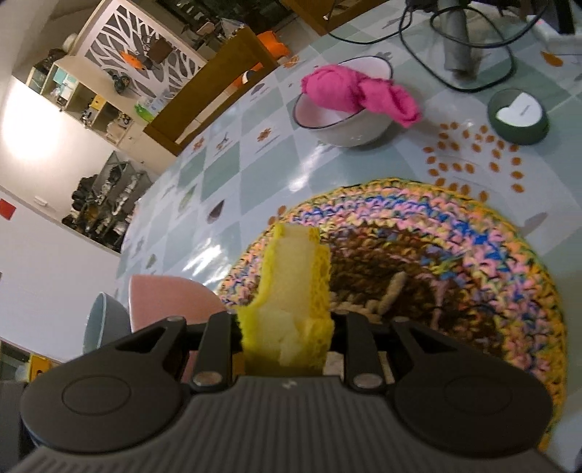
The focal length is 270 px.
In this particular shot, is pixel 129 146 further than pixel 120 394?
Yes

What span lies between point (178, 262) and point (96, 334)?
25.4 centimetres

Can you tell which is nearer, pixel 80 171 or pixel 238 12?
pixel 80 171

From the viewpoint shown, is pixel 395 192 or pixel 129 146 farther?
pixel 129 146

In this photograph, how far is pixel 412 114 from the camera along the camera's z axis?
0.146 metres

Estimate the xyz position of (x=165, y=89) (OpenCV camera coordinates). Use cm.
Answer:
(-118.6, -144.7, 219.9)

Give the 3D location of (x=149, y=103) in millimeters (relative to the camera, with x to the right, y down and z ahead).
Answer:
(-1323, -1292, 2162)

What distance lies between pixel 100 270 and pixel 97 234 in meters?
1.724

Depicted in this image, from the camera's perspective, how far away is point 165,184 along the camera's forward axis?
648mm

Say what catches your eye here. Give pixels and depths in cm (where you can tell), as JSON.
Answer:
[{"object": "checked tablecloth", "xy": [226, 171], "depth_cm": 44.0}, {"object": "small green dish", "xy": [518, 116]}, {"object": "pink cloth", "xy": [357, 95], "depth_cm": 19.2}, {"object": "white bowl", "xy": [342, 124], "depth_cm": 21.3}, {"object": "grey-blue bowl", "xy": [102, 320]}, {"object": "yellow sponge", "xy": [295, 284], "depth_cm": 8.3}]

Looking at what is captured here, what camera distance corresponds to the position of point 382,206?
215mm

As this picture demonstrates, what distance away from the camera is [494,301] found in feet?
0.420

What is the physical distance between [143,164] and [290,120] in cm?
260.3

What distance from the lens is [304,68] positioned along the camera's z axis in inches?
17.70

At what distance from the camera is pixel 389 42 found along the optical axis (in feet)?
1.066

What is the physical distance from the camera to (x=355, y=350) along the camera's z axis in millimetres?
68

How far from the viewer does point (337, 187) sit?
0.266m

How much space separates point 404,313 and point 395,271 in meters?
0.033
